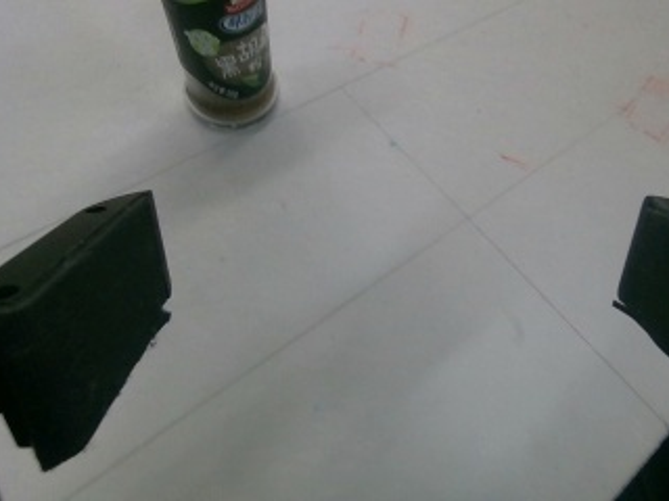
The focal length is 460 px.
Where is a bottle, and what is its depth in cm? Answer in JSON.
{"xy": [220, 26], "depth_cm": 15.8}
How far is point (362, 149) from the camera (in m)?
0.21
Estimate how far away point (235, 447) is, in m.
0.15
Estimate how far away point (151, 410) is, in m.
0.15
